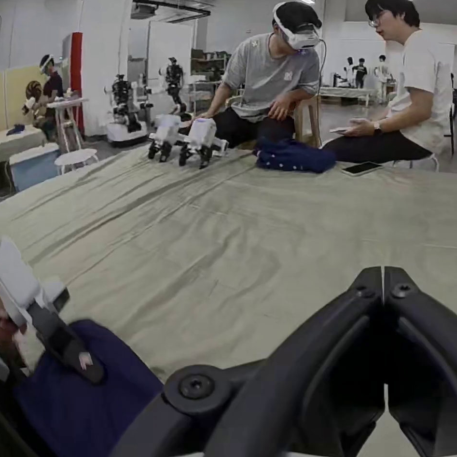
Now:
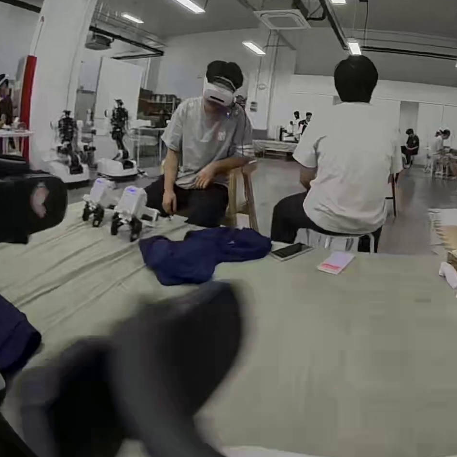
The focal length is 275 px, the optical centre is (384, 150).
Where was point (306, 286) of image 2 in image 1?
[380, 195]
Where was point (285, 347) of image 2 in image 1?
[366, 244]
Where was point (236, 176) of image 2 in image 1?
[303, 109]
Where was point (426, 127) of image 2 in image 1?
out of view
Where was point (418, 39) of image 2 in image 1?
out of view
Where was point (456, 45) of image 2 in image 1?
out of view
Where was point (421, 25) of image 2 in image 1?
out of view
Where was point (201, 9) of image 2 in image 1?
out of view
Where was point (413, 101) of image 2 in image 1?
out of view
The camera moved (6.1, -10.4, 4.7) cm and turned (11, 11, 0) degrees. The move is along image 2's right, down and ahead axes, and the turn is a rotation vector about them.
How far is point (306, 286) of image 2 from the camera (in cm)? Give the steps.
Same point in image 1: (380, 195)
Lens distortion: too large to triangulate
Estimated depth ~ 70.3 cm
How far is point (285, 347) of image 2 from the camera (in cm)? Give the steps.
Same point in image 1: (366, 244)
Lens distortion: too large to triangulate
Estimated depth ~ 44.3 cm
